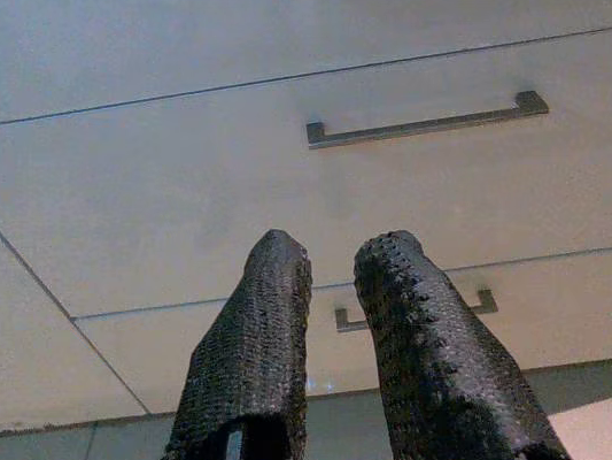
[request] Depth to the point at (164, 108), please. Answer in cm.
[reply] 33.0 cm from the camera.
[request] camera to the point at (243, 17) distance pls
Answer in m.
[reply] I'd estimate 0.283 m.
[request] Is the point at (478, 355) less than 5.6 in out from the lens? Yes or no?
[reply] yes
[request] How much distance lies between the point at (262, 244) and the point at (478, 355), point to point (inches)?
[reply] About 2.0 in.
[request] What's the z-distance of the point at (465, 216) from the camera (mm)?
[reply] Looks like 411 mm.
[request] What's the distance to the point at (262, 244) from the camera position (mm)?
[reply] Looks like 99 mm.
